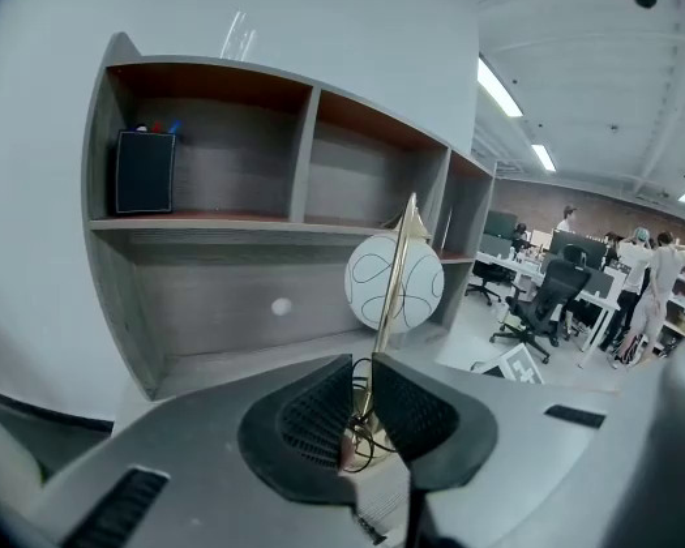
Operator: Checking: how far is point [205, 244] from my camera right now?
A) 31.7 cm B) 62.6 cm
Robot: A) 31.7 cm
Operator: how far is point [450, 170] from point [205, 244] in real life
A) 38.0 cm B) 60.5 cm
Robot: B) 60.5 cm
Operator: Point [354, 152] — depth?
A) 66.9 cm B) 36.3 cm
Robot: B) 36.3 cm
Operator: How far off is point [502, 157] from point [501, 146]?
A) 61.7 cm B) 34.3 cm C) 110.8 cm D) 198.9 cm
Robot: B) 34.3 cm
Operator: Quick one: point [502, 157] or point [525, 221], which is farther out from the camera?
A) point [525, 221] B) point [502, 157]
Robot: A) point [525, 221]
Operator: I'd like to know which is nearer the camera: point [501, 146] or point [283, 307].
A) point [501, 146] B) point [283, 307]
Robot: B) point [283, 307]
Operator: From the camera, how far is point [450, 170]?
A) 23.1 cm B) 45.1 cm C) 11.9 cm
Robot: B) 45.1 cm
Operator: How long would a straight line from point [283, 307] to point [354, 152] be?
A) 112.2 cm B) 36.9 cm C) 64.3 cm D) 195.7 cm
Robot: B) 36.9 cm
